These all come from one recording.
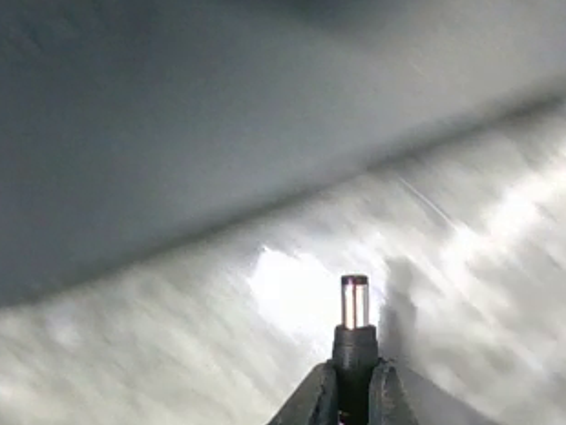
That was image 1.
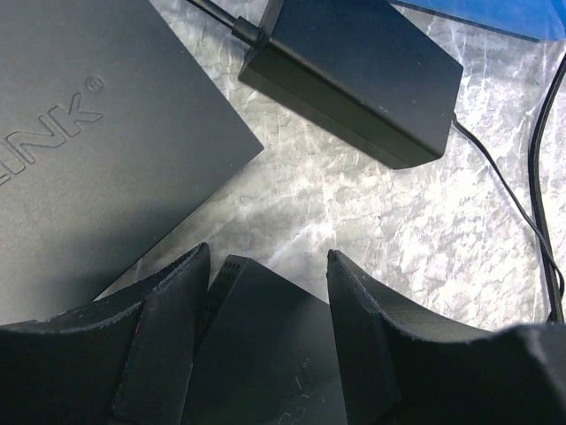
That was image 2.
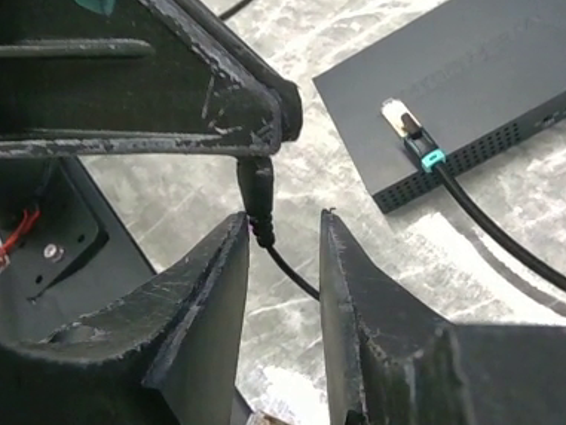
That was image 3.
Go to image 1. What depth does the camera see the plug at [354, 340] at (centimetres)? 13.9cm.
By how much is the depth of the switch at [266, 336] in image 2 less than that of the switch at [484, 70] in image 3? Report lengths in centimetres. 17.6cm.
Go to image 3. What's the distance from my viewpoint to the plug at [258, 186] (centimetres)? 14.3cm.
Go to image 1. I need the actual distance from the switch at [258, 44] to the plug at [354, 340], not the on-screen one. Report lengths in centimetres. 5.9cm.
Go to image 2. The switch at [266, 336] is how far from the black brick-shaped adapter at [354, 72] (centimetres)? 11.9cm.
